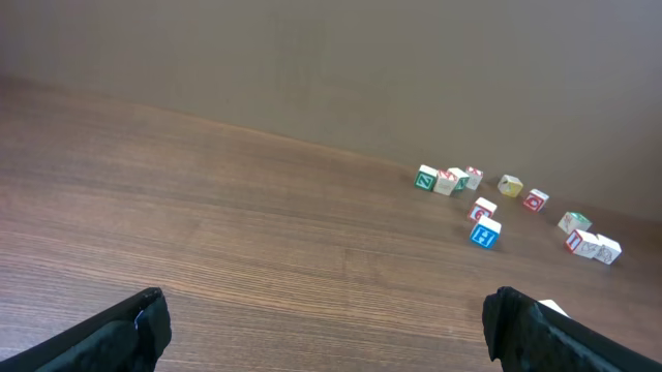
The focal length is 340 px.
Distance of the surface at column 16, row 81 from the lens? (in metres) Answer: 0.523
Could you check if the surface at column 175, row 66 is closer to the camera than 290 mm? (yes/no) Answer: No.
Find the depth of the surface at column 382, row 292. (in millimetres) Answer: 341
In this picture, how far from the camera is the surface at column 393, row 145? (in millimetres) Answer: 631
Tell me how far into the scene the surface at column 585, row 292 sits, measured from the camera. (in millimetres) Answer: 436
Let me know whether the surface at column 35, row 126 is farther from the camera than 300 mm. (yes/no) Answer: Yes.
